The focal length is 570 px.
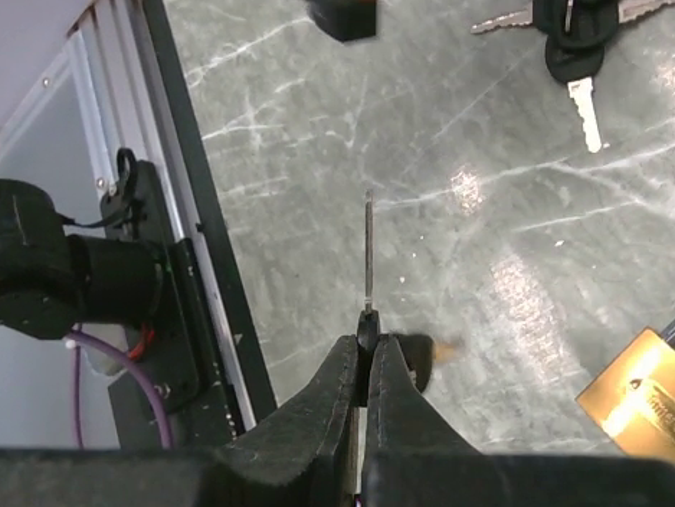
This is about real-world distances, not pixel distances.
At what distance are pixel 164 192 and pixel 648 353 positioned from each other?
36.9 centimetres

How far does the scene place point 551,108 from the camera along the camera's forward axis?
27.5 centimetres

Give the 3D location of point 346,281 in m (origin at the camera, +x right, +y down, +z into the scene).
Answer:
(0.006, 0.017, 0.341)

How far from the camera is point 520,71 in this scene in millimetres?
287

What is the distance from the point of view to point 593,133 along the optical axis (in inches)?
10.23

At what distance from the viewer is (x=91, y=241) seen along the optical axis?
1.330 ft

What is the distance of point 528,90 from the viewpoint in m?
0.283

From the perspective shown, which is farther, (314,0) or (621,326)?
(621,326)

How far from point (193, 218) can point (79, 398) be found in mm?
196

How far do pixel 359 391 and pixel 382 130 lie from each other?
0.825 feet

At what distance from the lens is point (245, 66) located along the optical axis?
42.5cm

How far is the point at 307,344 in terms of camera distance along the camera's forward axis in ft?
1.163

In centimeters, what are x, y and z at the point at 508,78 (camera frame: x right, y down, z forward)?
(8.9, -9.1, 29.1)

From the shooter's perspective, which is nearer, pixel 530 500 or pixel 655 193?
pixel 530 500

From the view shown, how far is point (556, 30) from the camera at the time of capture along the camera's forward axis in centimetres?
26.6

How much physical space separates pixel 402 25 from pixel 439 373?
205 mm

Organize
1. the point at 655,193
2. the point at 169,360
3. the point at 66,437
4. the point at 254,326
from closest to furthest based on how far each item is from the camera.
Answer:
the point at 655,193, the point at 254,326, the point at 169,360, the point at 66,437

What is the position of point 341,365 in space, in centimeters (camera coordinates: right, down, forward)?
(0.1, 2.3, 11.8)

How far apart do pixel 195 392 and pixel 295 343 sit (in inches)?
3.59

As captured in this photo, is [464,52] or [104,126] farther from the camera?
[104,126]

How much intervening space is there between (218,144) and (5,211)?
14.6 cm

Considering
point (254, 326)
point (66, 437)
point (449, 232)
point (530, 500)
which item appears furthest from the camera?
point (66, 437)

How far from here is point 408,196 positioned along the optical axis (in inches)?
12.64
